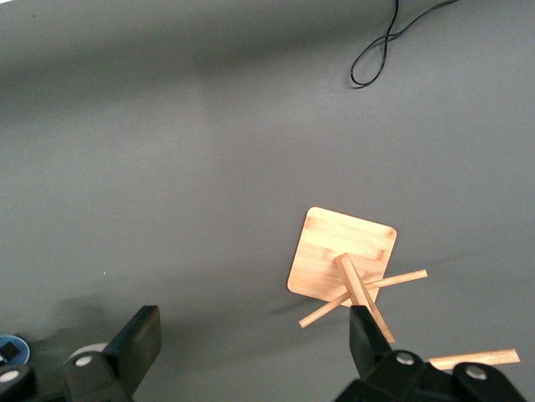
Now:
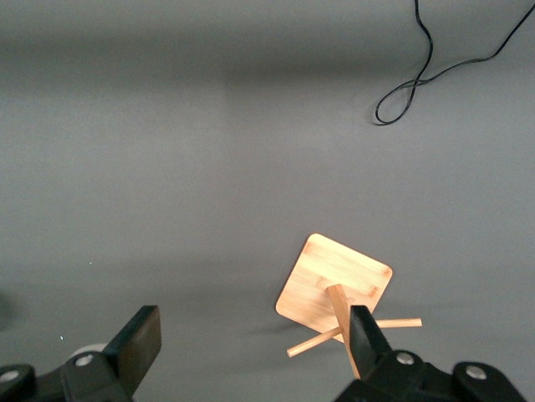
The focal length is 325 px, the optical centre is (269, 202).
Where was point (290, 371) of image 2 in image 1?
[313, 346]
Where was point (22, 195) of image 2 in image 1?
[29, 219]
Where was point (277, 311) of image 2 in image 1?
[290, 289]
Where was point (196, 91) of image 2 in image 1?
[172, 89]
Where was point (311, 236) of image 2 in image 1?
[310, 210]
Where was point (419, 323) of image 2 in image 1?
[425, 274]
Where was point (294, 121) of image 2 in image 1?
[273, 99]
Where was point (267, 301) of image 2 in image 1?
[279, 282]
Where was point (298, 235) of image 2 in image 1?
[297, 212]
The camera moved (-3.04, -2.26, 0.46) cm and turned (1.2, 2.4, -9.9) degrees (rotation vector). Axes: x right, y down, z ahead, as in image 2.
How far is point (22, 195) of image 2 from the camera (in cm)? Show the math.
Match in image 1: (29, 219)
Lens distortion: small
With the camera's turn undone = (29, 219) rotated by (-1.2, -2.4, 9.9) degrees = (7, 182)
Disparity in x = 7 - 22 = -15 px
Pixels from centre = 7 - 269 = -262 px
Depth = (focal length * move right - pixels from centre * move ahead) / disparity = (325 * (-3.04) - (-262) * 0.46) / (-15) = (-988 - (-120.52)) / (-15) = -867.48 / (-15) = 57.8 cm
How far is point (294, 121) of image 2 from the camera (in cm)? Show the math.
Match in image 1: (273, 99)
Lens distortion: small
With the camera's turn undone = (273, 99) rotated by (-1.2, -2.4, 9.9) degrees = (276, 108)
Disparity in x = 276 - 294 = -18 px
Pixels from centre = 276 - 269 = 7 px
Depth = (focal length * move right - pixels from centre * move ahead) / disparity = (325 * (-3.04) - 7 * 0.46) / (-18) = (-988 - 3.22) / (-18) = -991.22 / (-18) = 55.1 cm
